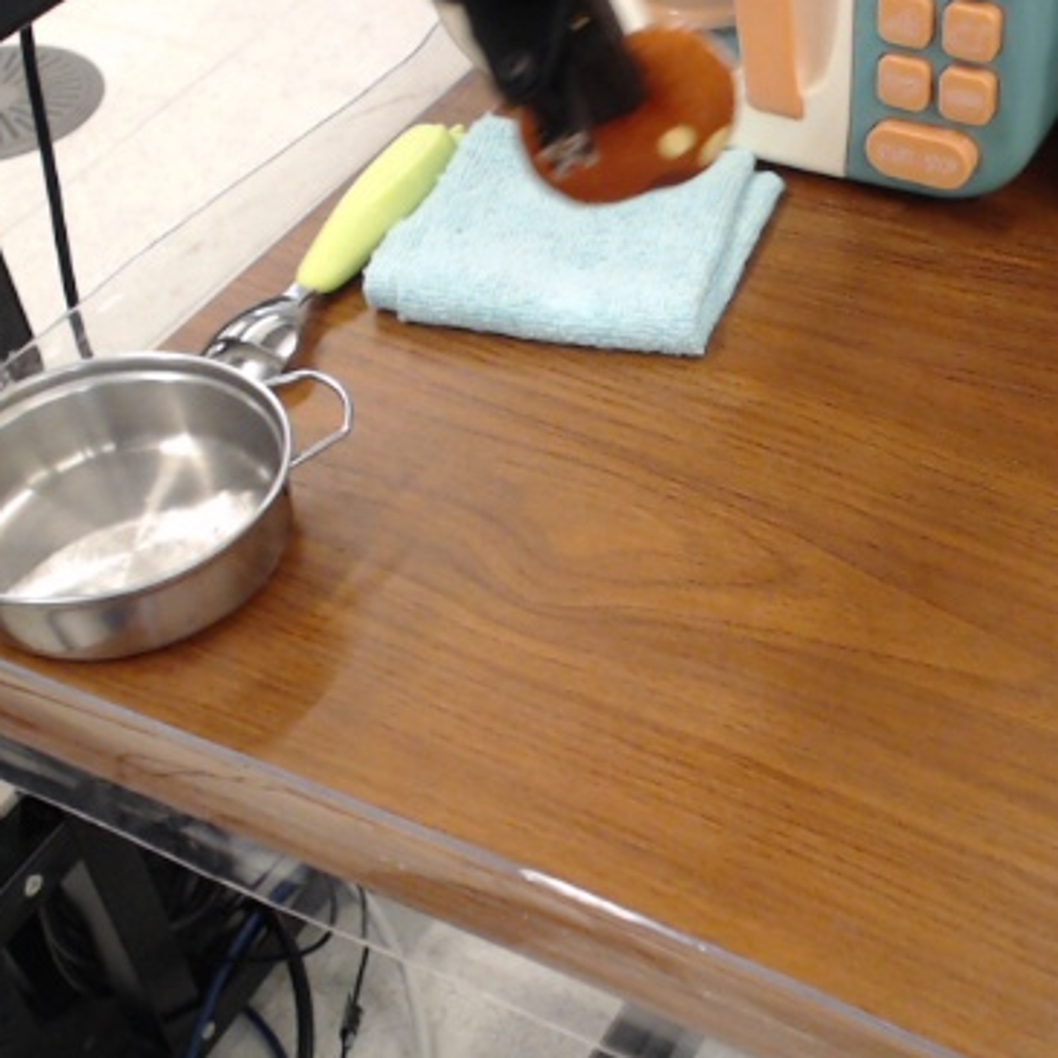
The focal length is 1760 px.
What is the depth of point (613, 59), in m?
0.401
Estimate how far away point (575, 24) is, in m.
0.389
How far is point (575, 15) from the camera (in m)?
0.386
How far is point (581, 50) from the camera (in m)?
0.396
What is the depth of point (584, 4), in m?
0.384
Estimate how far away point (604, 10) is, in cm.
39.0
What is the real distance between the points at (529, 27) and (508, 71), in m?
0.011
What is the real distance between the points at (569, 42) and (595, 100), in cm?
3.5
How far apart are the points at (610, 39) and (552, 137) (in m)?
0.033
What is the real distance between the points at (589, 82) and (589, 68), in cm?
0.5
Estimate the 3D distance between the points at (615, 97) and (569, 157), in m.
0.048
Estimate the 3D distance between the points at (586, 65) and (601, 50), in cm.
0.5
